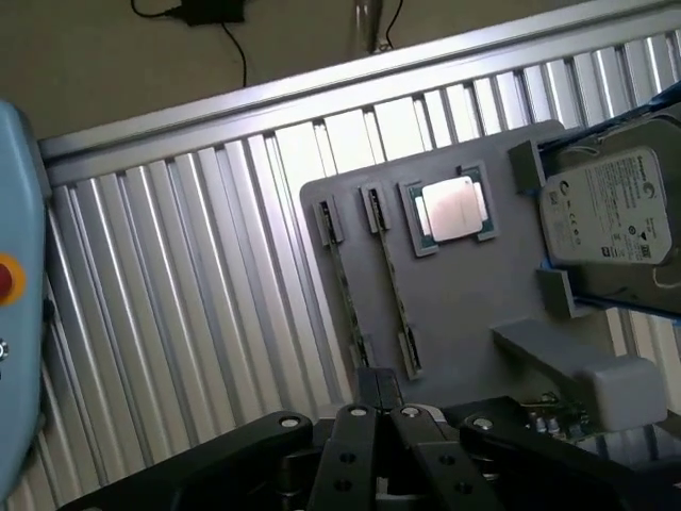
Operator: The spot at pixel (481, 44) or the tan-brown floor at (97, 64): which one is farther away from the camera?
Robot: The tan-brown floor at (97, 64).
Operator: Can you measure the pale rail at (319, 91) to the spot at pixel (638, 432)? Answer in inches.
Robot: 14.7 inches.
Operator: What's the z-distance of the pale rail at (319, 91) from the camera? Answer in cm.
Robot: 32.6 centimeters.
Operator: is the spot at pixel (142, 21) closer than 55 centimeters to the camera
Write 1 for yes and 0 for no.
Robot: 0
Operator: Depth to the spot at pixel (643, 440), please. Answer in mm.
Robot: 334 millimeters.
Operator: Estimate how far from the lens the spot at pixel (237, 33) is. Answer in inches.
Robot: 45.8 inches.
